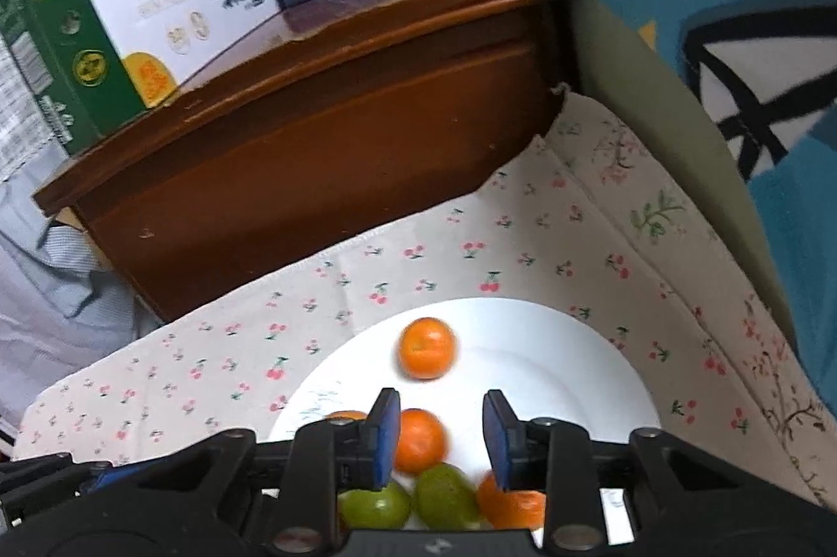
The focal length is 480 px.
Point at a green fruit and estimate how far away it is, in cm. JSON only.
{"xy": [444, 494], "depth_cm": 19.0}
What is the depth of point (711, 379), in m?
0.195
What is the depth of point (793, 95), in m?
0.100
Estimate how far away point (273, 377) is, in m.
0.304
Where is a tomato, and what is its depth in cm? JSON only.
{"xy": [427, 347], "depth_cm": 24.9}
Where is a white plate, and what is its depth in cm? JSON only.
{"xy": [554, 367], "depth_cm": 24.0}
